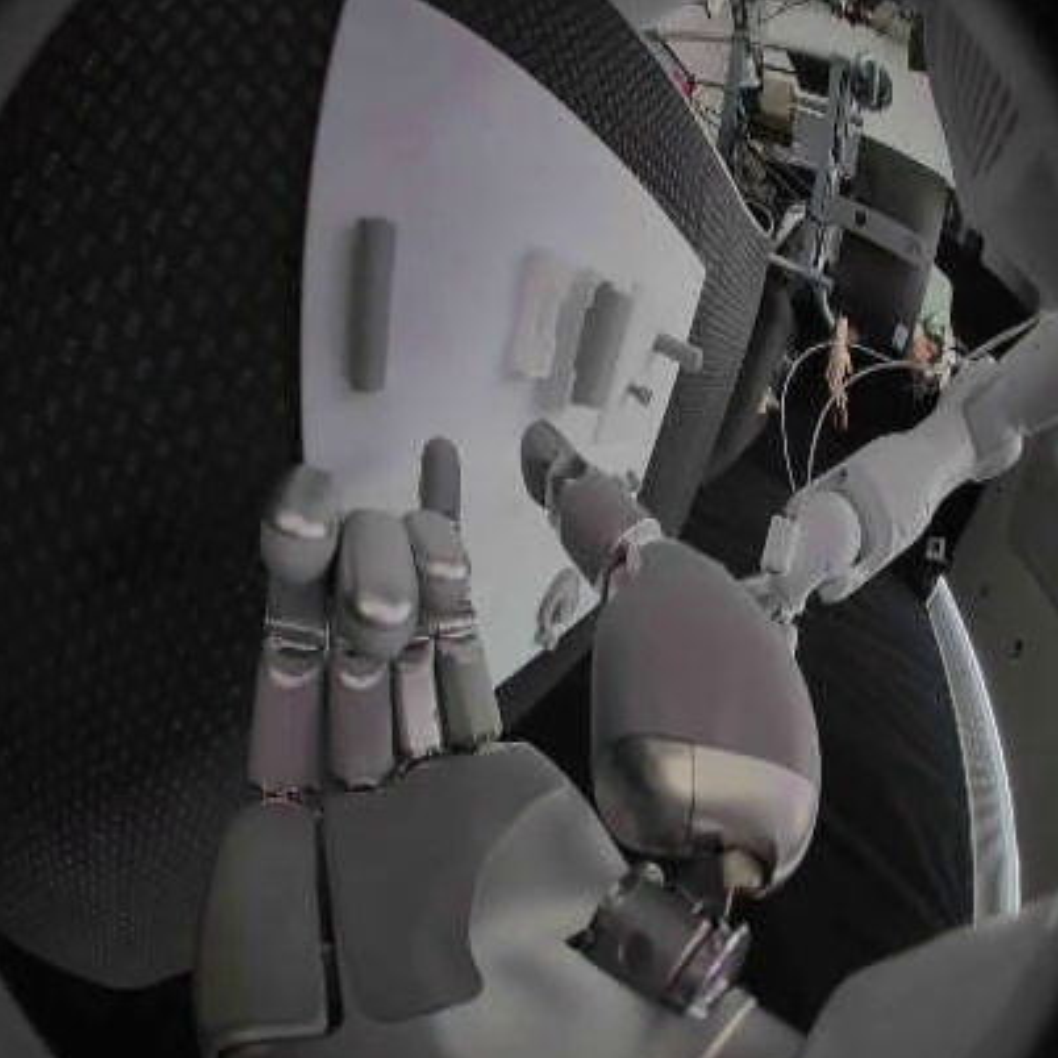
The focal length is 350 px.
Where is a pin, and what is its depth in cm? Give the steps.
Position in the image: (375, 301)
Edge pixels: (363, 391), (375, 218)
Size in pixels = √((375 − 363)² + (391 − 218)²) = 173 px
Real size ≈ 5.0 cm
Depth = focal length × real size ÷ size in pixels = 350 × 5.0 ÷ 173 = 10.1 cm
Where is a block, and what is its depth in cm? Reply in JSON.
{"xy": [598, 343], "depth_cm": 18.5}
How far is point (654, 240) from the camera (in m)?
0.217
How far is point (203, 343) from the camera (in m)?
0.084
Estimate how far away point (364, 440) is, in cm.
14.2
